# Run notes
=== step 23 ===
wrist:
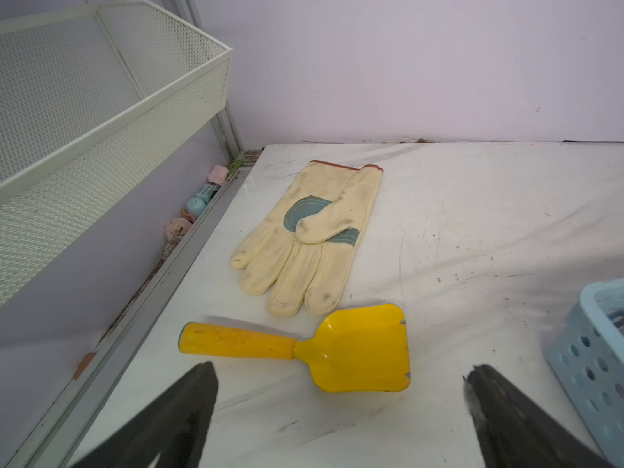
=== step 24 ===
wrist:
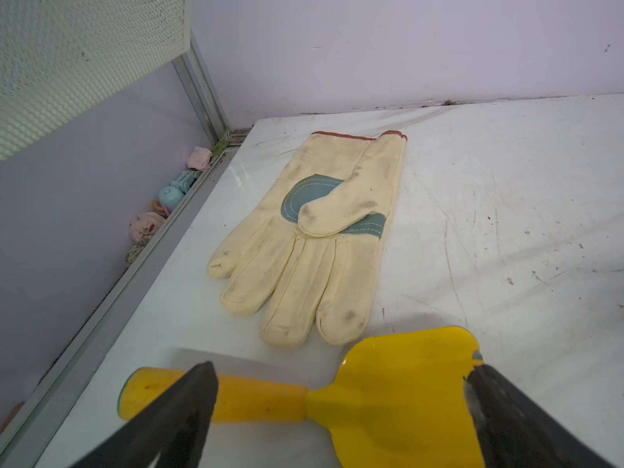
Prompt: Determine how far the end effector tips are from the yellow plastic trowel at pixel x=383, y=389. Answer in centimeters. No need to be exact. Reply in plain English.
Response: I estimate 7 cm.

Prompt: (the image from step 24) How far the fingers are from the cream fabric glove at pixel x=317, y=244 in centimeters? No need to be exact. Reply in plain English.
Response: approx 14 cm

